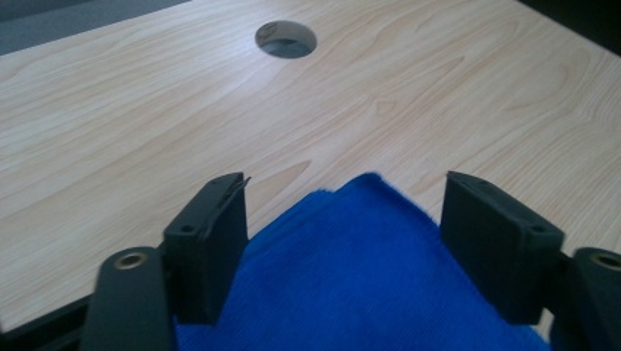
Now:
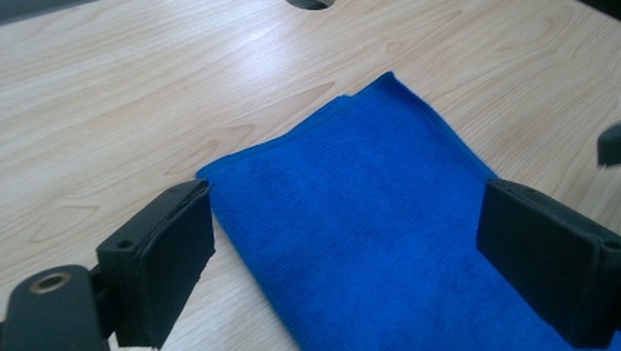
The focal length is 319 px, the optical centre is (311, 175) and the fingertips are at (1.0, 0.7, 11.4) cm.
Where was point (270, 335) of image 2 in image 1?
out of view
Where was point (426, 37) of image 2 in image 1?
[424, 93]
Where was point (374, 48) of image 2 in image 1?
[361, 111]
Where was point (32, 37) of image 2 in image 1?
out of view
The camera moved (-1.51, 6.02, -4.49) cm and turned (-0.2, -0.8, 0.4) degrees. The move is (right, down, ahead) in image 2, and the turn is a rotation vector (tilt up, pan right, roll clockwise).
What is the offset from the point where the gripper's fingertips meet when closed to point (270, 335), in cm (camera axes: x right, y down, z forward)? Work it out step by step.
Same point in image 1: out of view, so can't triangulate
Depth ≈ 14.4 cm
Right of the camera = (x - centre x) · depth / focal length = (270 - 311) · 14.4 / 319 = -1.9 cm
Down from the camera = (y - centre y) · depth / focal length = (335 - 175) · 14.4 / 319 = 7.2 cm
Offset = (right, down, depth) - fingertips = (-1.9, 7.2, 14.4) - (1.0, 0.7, 11.4) = (-2.9, 6.5, 3.0) cm
Between the fingers? no
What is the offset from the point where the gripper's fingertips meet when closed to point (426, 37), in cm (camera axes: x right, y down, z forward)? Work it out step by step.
Same point in image 1: (424, 93)
Lens distortion: small
With the camera's turn undone = (424, 93) rotated by (0.2, 0.8, -0.4) degrees = (429, 91)
Shift in y = 91 - 37 = 54 px
Pixels from centre = 91 - 175 = -84 px
Depth = (focal length · move down - pixels from centre · move ahead) / shift = (319 · 6.02 - (-84) · (-4.49)) / 54 = (1920.38 - 377.16) / 54 = 1543.22 / 54 = 28.6 cm
Right of the camera ≈ 10.4 cm
Down from the camera ≈ -12.5 cm
Offset = (right, down, depth) - fingertips = (10.4, -12.5, 28.6) - (1.0, 0.7, 11.4) = (9.4, -13.2, 17.2) cm
Between the fingers? no
